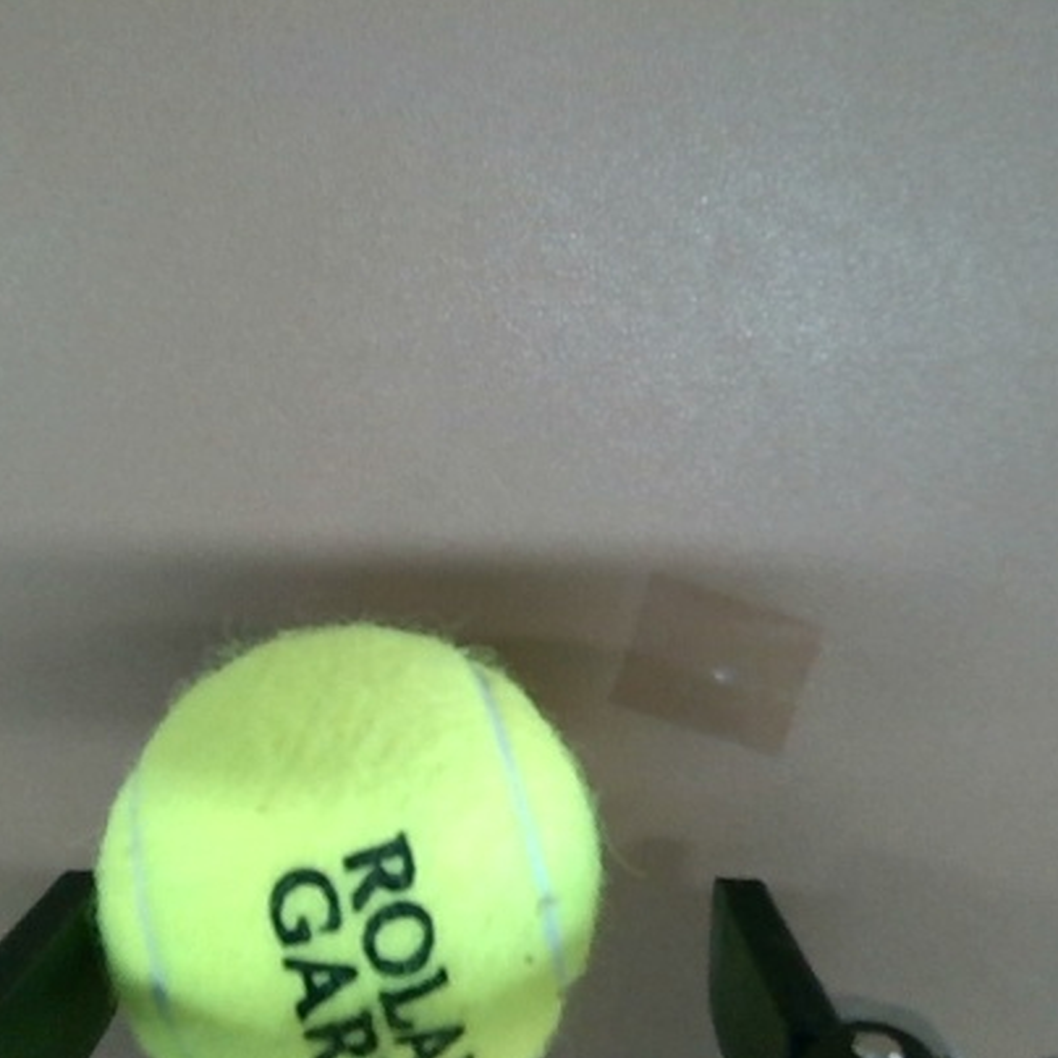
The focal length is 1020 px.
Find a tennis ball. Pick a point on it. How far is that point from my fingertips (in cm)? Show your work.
Where the fingertips would meet: at (424, 904), depth ≈ 16.4 cm
Tennis ball: at (346, 878), depth ≈ 11.3 cm
Ahead = object depth - fingertip depth = 11.3 - 16.4 = -5.1 cm
Right of the fingertips ≈ -0.5 cm
Down from the fingertips ≈ -2.2 cm
Distance = sqrt(ahead^2 + right^2 + down^2) = sqrt((-5.1)^2 + (-0.5)^2 + (-2.2)^2) = 5.6 cm
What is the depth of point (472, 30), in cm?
16.4
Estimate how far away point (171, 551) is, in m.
0.174
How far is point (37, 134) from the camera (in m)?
0.172
